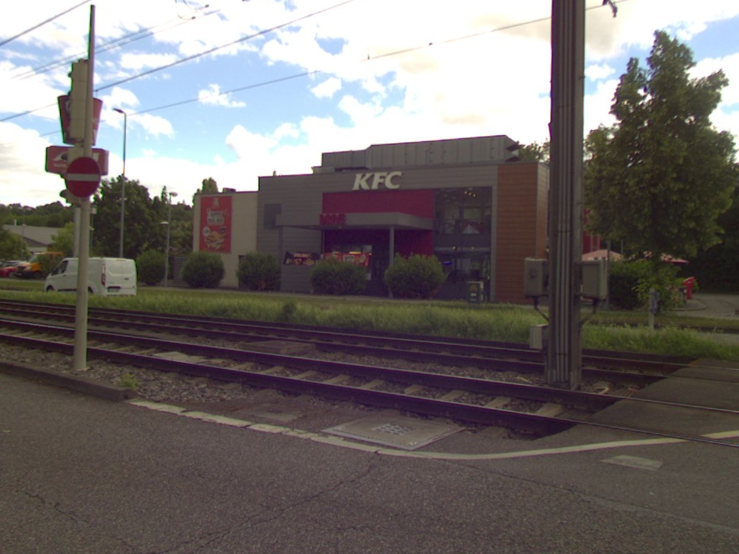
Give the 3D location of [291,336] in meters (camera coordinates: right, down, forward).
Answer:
(-1.54, 1.12, 12.67)

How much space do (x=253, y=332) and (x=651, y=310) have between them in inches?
301

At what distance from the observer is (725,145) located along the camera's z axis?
21.6 meters

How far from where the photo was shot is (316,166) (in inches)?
1860

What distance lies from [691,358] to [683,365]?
1.70 metres

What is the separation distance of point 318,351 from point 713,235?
16.2 meters

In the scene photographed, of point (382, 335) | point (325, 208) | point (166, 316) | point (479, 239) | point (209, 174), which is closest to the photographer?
point (382, 335)

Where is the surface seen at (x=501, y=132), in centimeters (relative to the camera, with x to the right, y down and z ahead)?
(790, -841, 3932)

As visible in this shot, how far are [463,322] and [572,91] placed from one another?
238 inches

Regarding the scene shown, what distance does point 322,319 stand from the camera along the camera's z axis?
50.9 ft

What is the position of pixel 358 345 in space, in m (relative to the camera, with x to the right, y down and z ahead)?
(-0.22, 1.19, 11.82)

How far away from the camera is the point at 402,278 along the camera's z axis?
105 ft

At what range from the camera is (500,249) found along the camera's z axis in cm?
3771

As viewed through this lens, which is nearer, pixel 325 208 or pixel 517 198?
pixel 517 198

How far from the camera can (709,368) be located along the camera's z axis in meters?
8.90

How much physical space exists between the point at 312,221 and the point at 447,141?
10316 millimetres

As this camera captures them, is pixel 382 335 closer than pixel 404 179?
Yes

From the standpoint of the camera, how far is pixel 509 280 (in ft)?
123

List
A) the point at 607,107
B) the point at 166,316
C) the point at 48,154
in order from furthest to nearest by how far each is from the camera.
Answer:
the point at 48,154, the point at 607,107, the point at 166,316

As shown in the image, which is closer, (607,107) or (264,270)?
(607,107)

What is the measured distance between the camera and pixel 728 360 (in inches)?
386

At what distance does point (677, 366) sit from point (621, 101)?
50.4ft

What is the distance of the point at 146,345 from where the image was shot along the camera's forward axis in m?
11.7
